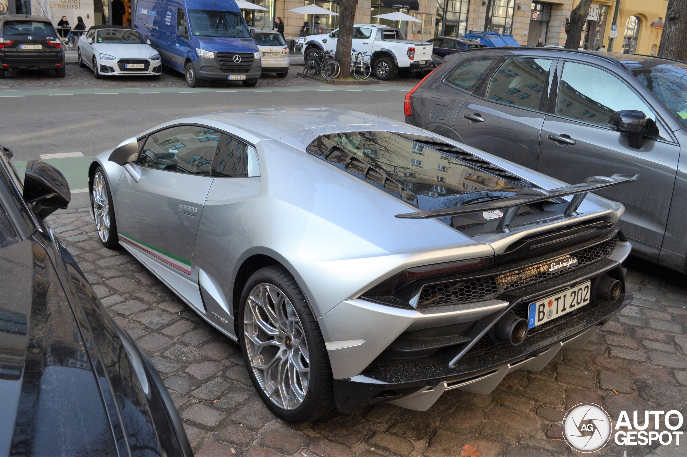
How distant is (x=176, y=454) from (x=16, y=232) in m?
1.22

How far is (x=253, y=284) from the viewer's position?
9.50ft

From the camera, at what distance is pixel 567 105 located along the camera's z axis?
5.04 m

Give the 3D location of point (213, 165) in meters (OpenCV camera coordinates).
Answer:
(-0.74, -0.36, 3.50)

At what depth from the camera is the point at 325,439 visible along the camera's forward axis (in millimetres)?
2791

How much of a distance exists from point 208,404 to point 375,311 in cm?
116

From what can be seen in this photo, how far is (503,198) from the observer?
9.73 feet

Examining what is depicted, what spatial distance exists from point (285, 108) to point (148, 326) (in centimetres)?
167

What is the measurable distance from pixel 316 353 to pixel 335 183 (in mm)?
791

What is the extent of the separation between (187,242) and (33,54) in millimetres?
15806

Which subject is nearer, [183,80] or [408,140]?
[408,140]

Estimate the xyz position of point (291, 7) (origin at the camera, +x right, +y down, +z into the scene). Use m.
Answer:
(-2.72, -11.57, 32.16)

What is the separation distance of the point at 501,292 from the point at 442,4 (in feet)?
130

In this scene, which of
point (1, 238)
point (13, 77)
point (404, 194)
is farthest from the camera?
point (13, 77)

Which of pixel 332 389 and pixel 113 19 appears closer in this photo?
pixel 332 389

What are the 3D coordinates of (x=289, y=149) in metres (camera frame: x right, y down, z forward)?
(-0.27, -0.40, 3.14)

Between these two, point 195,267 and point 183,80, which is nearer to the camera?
point 195,267

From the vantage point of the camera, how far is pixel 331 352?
249cm

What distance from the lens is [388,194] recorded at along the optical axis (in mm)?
2785

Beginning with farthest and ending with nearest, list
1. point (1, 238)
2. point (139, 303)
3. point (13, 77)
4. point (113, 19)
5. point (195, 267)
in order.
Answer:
1. point (113, 19)
2. point (13, 77)
3. point (139, 303)
4. point (195, 267)
5. point (1, 238)

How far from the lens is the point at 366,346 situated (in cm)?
242

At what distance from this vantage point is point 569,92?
5051 mm

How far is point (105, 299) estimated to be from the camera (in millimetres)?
4141
